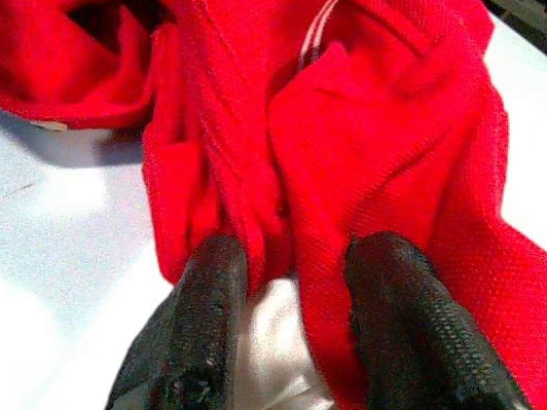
Q1. Give me the range from the camera to the point at (462, 45).
A1. 5.0 in

Q2. Please compute the straight-line distance between the point at (462, 45) and the point at (256, 4).
A2. 2.5 in

Q3. How far does the point at (439, 119) lie from the point of view of this shot?
A3. 4.6 in

Q4. Please report the distance between the lens and the point at (432, 338).
A4. 2.6 in

Q5. From where this photo was taken, how far away is the point at (374, 8)?
A5. 5.3 in

